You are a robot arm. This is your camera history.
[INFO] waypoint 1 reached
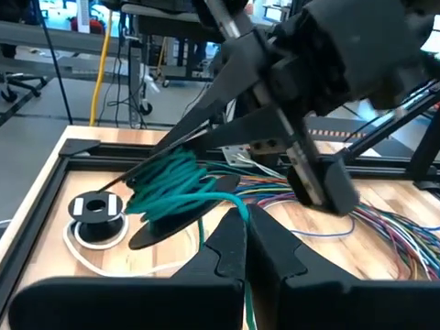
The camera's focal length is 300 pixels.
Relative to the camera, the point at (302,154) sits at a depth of 189 mm.
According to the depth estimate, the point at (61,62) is 1989 mm from the camera.
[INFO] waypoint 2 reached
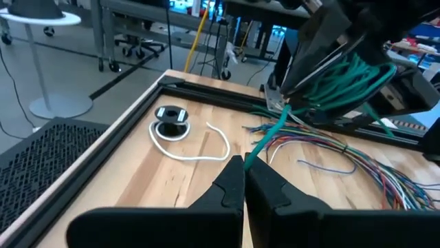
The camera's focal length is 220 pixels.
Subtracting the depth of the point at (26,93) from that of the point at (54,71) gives 379 mm.
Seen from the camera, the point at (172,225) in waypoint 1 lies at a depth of 150 mm.
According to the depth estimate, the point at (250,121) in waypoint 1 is 180 mm from the camera.
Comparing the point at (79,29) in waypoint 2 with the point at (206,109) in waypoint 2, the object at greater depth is the point at (79,29) in waypoint 2.
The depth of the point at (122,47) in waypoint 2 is 2917 mm.
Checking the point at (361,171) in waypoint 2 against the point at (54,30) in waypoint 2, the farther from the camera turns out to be the point at (54,30) in waypoint 2.
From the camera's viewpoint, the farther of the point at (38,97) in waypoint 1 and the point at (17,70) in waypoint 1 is the point at (38,97) in waypoint 1.
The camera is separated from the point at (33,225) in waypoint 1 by 364 mm.
